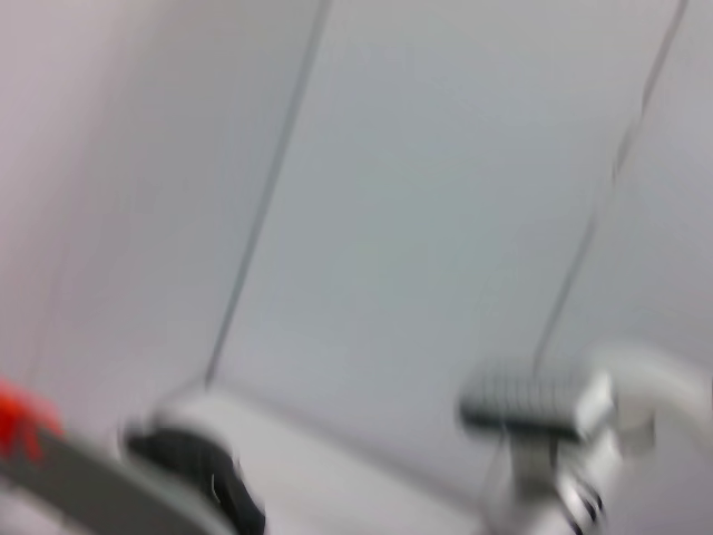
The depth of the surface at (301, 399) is 896 mm.
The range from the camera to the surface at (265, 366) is 898 mm.
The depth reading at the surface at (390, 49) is 793 mm.
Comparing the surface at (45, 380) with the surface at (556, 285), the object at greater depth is the surface at (556, 285).
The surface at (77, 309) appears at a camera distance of 577 mm.
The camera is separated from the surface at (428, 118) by 801 mm.
